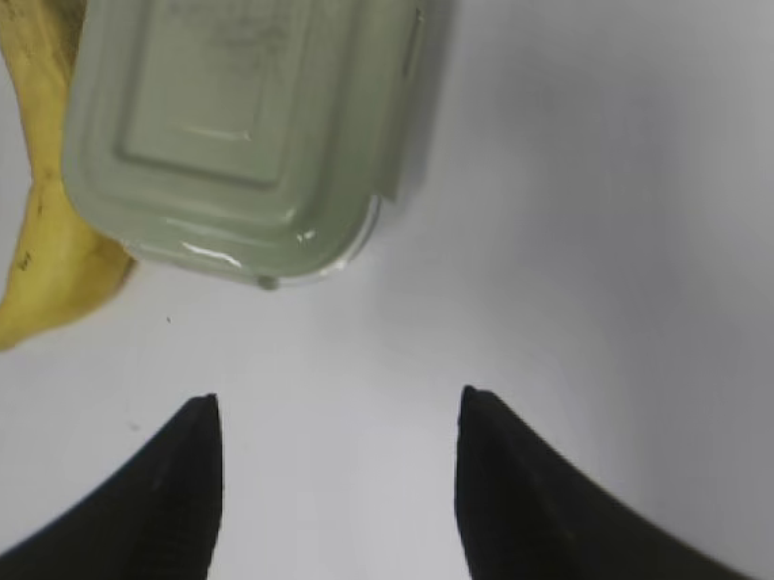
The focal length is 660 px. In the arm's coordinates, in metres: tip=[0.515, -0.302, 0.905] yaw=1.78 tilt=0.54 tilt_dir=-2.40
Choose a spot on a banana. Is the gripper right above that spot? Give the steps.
Banana: at (44, 231)
Going straight down, the gripper lands at: (426, 382)
Error right in the image ≈ -0.131 m
Error up in the image ≈ 0.053 m
Image right, in the arm's axes = (cos(yaw), sin(yaw)) = (cos(1.78), sin(1.78)) = (-0.208, 0.978)
Image up, in the arm's axes = (-sin(yaw), cos(yaw)) = (-0.978, -0.208)
Move = error right · image right + error up · image up = -0.131 · (-0.208, 0.978) + 0.053 · (-0.978, -0.208) = (-0.025, -0.139) m
New position = tip + move = (0.515, -0.302) + (-0.025, -0.139) = (0.490, -0.441) m
Distance to move = √((-0.025)² + (-0.139)²) = 0.141 m
Lined up (within 0.02 m)? 0.141 ≥ 0.02, so no
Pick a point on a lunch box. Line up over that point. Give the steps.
Lunch box: at (247, 122)
Going straight down, the gripper lands at: (426, 382)
Error right in the image ≈ -0.043 m
Error up in the image ≈ 0.079 m
Image right, in the arm's axes = (cos(yaw), sin(yaw)) = (cos(1.78), sin(1.78)) = (-0.208, 0.978)
Image up, in the arm's axes = (-sin(yaw), cos(yaw)) = (-0.978, -0.208)
Move = error right · image right + error up · image up = -0.043 · (-0.208, 0.978) + 0.079 · (-0.978, -0.208) = (-0.068, -0.058) m
New position = tip + move = (0.515, -0.302) + (-0.068, -0.058) = (0.447, -0.360) m
Distance to move = √((-0.068)² + (-0.058)²) = 0.089 m
Lined up to begin with (within 0.02 m)? 0.089 ≥ 0.02, so no
